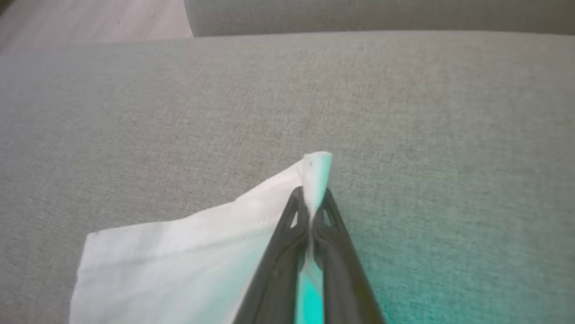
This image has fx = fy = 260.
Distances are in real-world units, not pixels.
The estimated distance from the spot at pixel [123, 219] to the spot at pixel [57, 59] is 25.2 cm.
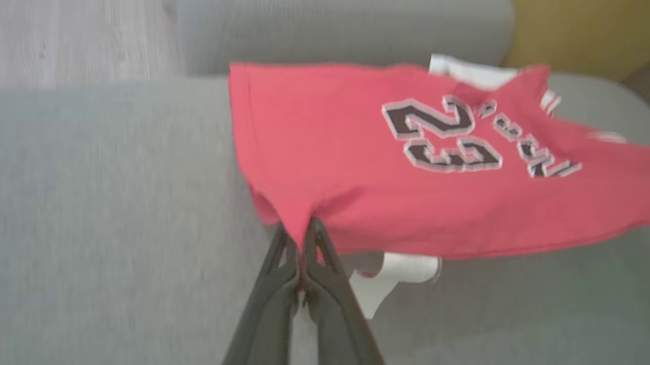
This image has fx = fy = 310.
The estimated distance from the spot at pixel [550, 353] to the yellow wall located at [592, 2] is 58.3 cm.
